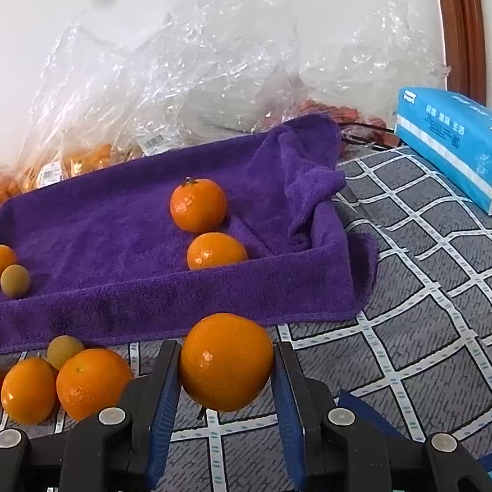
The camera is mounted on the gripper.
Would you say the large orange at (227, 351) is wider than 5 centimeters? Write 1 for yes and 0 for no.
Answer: 0
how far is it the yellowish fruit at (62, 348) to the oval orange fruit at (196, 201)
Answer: 13.6 centimeters
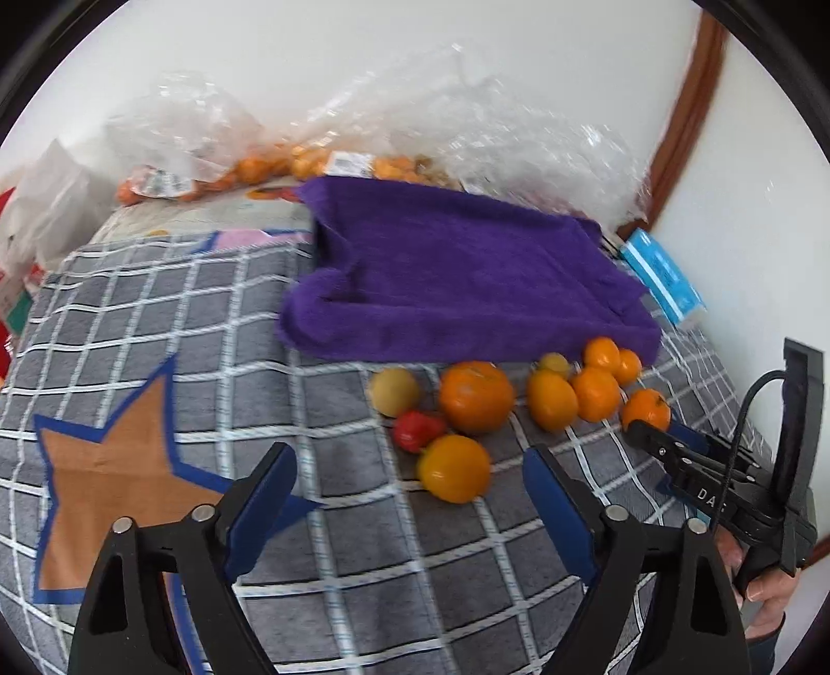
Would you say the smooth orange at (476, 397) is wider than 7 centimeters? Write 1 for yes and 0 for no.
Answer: 0
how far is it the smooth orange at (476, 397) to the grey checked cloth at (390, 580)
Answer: 9.8 centimeters
